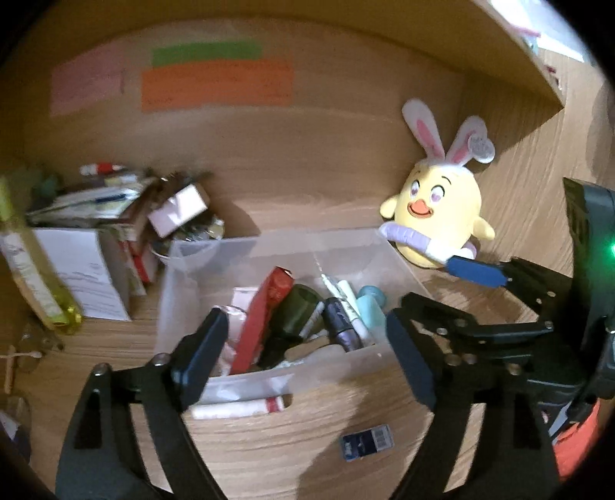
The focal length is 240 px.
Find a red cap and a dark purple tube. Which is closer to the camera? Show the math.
Red cap: pixel (275, 404), depth ~ 17.7 cm
Dark purple tube: pixel (338, 319), depth ~ 24.5 cm
Compare the depths: 17.7 < 24.5
Closer to the camera: red cap
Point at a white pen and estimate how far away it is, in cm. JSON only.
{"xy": [336, 289], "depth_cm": 29.8}
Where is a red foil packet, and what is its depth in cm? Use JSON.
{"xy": [261, 312], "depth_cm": 21.7}
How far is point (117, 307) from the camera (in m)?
0.21
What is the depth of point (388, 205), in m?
0.42
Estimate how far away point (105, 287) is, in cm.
18.8
